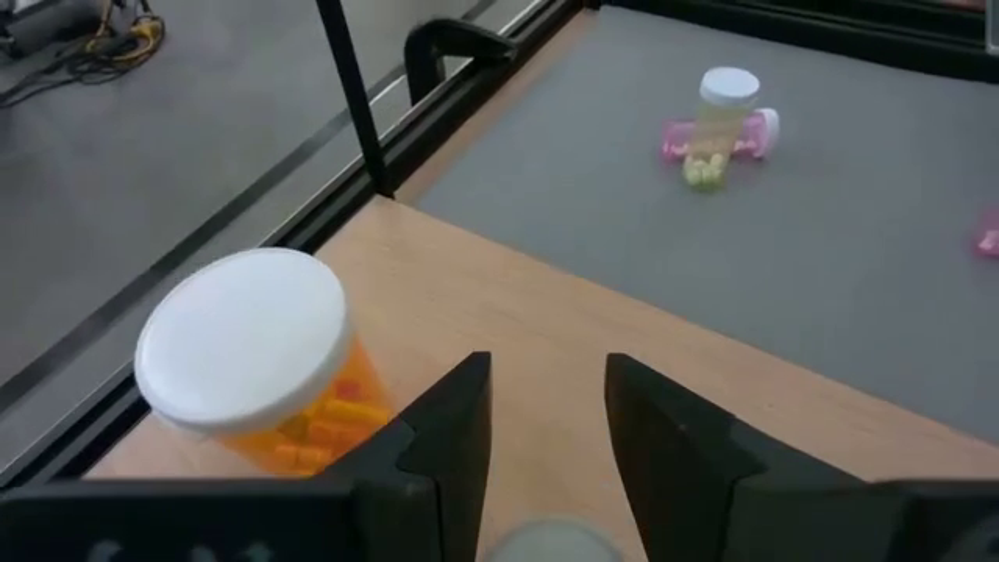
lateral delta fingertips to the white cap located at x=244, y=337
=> Left by 65 mm.
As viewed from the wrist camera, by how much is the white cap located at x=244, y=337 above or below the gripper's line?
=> Up by 8 mm.
